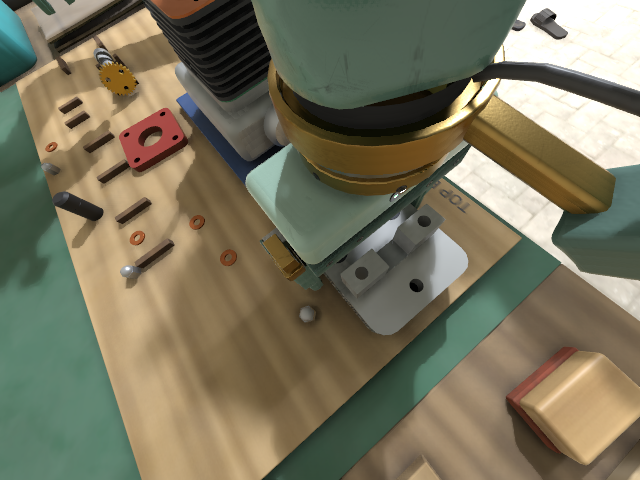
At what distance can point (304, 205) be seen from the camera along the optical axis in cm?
9.0

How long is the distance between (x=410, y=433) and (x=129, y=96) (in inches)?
23.65

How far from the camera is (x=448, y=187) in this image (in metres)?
0.252

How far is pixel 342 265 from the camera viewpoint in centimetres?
19.2

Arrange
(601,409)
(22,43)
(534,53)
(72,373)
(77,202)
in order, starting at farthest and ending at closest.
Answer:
1. (534,53)
2. (22,43)
3. (77,202)
4. (72,373)
5. (601,409)

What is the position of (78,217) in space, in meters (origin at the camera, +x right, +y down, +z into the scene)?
(-0.324, -0.030, 0.311)

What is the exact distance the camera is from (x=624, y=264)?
0.059 meters

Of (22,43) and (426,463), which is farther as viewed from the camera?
(22,43)

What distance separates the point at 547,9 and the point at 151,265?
2.383 metres

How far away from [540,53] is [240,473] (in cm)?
219.4

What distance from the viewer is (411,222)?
170 mm

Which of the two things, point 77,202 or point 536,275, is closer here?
point 536,275

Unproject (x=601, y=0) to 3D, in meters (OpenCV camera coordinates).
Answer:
(1.742, -1.482, 1.433)

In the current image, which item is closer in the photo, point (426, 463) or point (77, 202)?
point (426, 463)

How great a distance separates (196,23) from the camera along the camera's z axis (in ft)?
0.579

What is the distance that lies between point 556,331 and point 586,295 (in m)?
0.046

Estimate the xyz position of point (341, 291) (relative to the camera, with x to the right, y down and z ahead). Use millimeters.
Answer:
(17, 41, 185)

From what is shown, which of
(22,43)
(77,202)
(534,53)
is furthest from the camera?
(534,53)

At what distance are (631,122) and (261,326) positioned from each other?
191.7 cm

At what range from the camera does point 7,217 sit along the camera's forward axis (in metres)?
0.350

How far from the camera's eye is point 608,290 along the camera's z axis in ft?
2.921

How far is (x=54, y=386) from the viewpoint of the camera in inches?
9.80

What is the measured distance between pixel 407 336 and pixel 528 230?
1.163 metres
